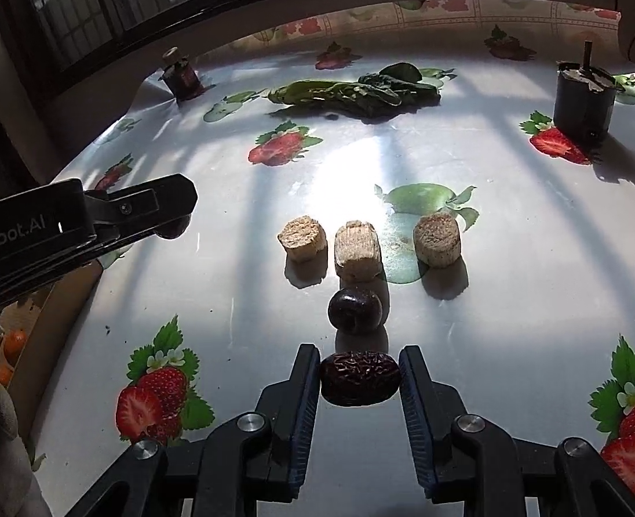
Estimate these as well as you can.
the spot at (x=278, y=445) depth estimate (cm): 7.2
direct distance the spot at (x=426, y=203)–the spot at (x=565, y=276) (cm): 10.5
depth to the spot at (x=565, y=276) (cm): 16.5
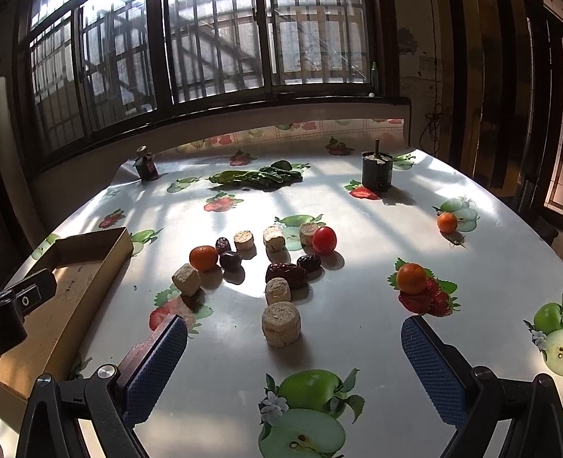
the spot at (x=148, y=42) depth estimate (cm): 109.9
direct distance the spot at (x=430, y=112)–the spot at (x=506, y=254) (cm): 131.9
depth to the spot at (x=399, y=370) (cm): 17.0
